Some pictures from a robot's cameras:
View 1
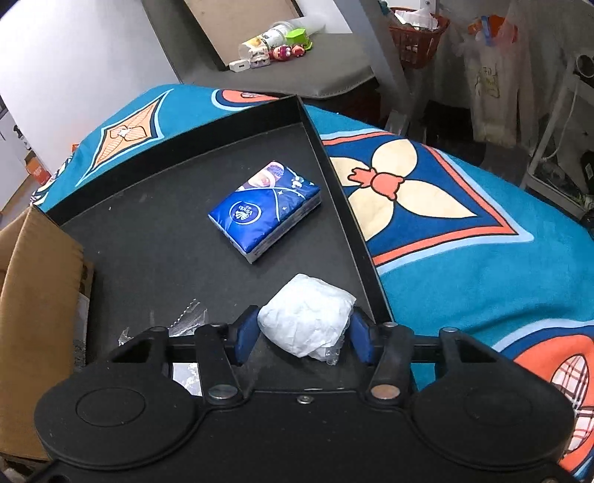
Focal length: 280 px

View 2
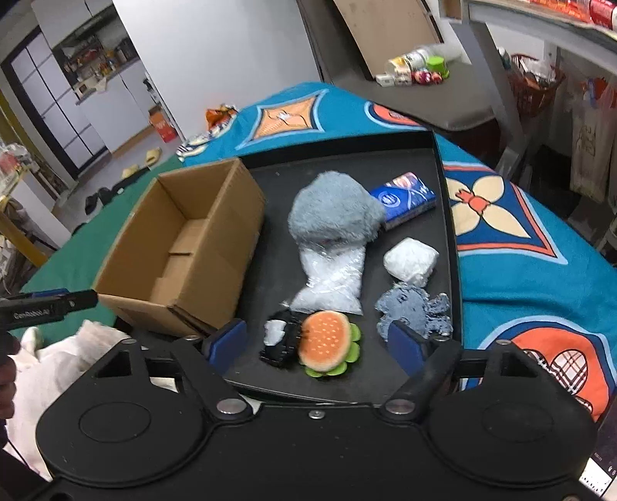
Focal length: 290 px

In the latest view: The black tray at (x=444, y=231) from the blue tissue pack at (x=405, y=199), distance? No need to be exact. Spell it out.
Six centimetres.
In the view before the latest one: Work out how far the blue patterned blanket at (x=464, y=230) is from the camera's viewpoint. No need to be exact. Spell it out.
Eighteen centimetres.
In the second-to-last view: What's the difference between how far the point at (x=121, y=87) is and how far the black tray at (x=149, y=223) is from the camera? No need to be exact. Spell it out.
Eighty centimetres.
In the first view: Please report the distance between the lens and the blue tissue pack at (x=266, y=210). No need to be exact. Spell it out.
Nineteen centimetres.
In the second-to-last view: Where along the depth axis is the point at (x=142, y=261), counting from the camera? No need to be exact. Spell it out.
Twenty-one centimetres.
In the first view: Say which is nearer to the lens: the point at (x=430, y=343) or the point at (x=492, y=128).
The point at (x=430, y=343).
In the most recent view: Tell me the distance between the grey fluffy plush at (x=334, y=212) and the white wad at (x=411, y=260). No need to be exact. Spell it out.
Nine centimetres.
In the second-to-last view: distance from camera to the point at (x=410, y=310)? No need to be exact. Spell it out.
Sixteen centimetres.
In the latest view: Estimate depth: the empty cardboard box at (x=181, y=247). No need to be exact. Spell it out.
Thirty-nine centimetres.
